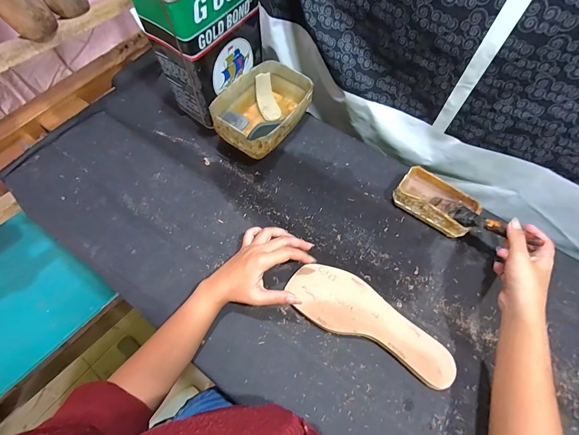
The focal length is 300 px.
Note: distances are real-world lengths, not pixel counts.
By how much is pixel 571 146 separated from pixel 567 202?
0.158 metres

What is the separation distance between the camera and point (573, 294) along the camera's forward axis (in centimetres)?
45.6

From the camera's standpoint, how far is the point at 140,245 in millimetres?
472

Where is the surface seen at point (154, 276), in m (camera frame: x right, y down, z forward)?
(-0.201, 0.087, 0.446)

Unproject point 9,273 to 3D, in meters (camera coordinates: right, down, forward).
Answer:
(-0.687, 0.137, 0.736)

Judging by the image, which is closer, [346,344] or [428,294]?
[346,344]

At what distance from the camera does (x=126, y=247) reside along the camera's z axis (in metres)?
0.467

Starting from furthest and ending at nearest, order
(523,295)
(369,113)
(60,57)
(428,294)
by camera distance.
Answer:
(60,57) → (369,113) → (428,294) → (523,295)

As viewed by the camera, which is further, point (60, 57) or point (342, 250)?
point (60, 57)

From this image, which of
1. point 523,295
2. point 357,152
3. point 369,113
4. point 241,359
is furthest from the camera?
point 369,113

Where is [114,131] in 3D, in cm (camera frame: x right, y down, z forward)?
(-33.2, -16.2, 57.0)

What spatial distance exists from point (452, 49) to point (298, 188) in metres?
0.361

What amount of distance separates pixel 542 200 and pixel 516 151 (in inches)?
6.39

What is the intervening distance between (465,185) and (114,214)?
783 millimetres

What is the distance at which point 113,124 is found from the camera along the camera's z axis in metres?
0.579

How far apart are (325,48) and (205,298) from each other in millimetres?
575

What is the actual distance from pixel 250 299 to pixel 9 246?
76.7 cm

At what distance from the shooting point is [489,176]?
0.713 meters

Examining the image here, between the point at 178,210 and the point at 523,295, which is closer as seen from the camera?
the point at 523,295

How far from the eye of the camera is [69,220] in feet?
1.596

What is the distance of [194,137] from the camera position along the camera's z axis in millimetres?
622

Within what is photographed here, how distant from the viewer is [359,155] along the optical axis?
567 mm

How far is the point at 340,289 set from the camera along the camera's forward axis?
43.0 centimetres
